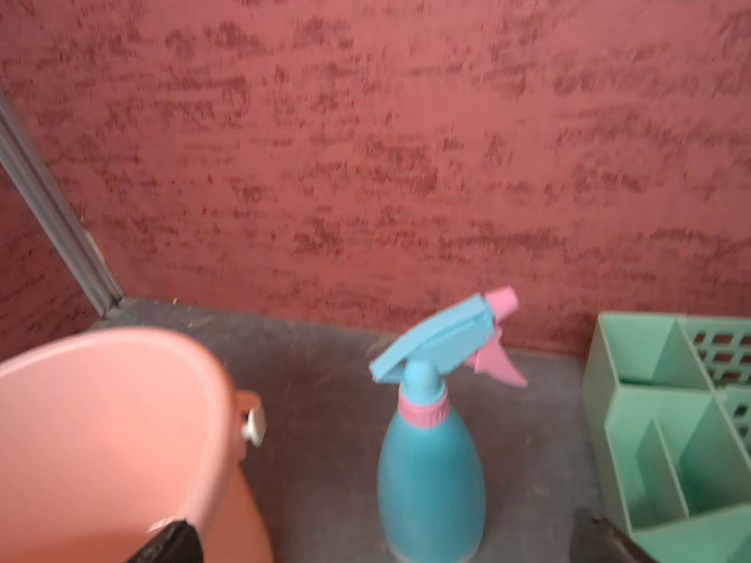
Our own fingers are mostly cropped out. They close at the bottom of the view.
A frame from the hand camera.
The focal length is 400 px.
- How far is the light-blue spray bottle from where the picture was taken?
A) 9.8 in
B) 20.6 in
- A
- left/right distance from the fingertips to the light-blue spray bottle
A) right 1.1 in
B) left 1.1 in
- A
